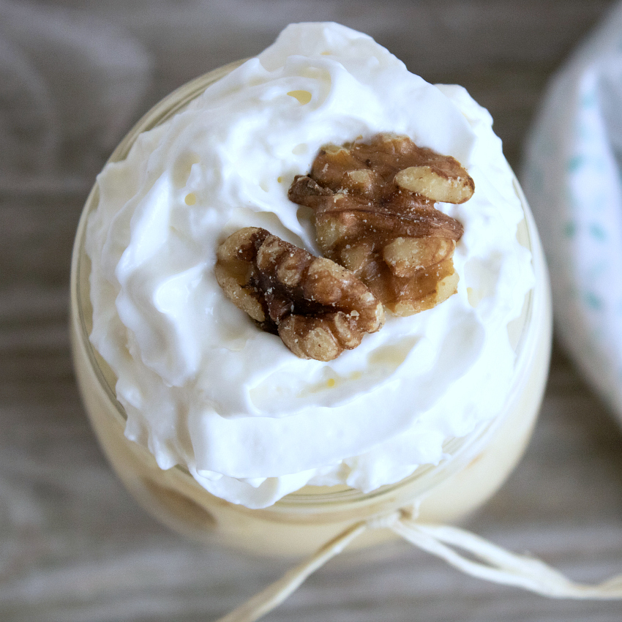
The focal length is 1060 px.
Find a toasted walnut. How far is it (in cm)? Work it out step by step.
Pixel: (388, 217)
Edge pixels: (334, 145), (447, 296)
Span in pixels = sqrt((447 - 334)^2 + (296 - 145)^2) = 189 px
Actual span: about 2.8 cm
Distance from the camera = focal length * actual span / span in pixels = 1060 * 2.8 / 189 = 15.7 cm
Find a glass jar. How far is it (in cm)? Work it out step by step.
Pixel: (312, 504)
Edge pixels: (81, 391), (520, 453)
Span in pixels = sqrt((520 - 81)^2 + (453 - 391)^2) = 443 px
Actual span: about 8.0 cm
Distance from the camera = focal length * actual span / span in pixels = 1060 * 8.0 / 443 = 19.1 cm
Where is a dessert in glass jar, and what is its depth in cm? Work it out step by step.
Pixel: (279, 353)
Edge pixels: (283, 554), (342, 27)
Span in pixels = sqrt((342 - 283)^2 + (554 - 27)^2) = 530 px
Actual span: about 8.0 cm
Distance from the camera = focal length * actual span / span in pixels = 1060 * 8.0 / 530 = 16.0 cm
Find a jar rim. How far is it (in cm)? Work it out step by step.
Pixel: (96, 360)
Edge pixels: (92, 188), (454, 470)
Span in pixels = sqrt((454 - 92)^2 + (470 - 188)^2) = 459 px
Actual span: about 7.9 cm
Distance from the camera = focal length * actual span / span in pixels = 1060 * 7.9 / 459 = 18.2 cm
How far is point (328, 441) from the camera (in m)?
0.160
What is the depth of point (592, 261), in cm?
24.8
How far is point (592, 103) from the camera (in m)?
0.247
